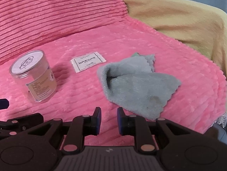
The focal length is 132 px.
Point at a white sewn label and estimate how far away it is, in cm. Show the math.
Position in the image: (87, 62)
Opposite edges: (72, 66), (101, 55)
Span in the image = √((101 − 72)² + (66 − 55)²) = 31 px
True span ≈ 8.4 cm
Distance = focal length × true span / span in the image = 132 × 8.4 / 31 = 35.8 cm
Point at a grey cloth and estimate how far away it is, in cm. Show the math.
Position in the image: (139, 86)
Opposite edges: (109, 63), (167, 102)
Span in the image = √((167 − 109)² + (102 − 63)²) = 70 px
True span ≈ 12.8 cm
Distance = focal length × true span / span in the image = 132 × 12.8 / 70 = 24.1 cm
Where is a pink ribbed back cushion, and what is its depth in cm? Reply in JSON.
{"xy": [41, 8], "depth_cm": 42.4}
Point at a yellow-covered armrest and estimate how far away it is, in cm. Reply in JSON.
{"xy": [183, 22], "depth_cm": 35.8}
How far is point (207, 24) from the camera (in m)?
0.278
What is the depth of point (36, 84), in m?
0.229
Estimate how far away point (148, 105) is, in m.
0.208
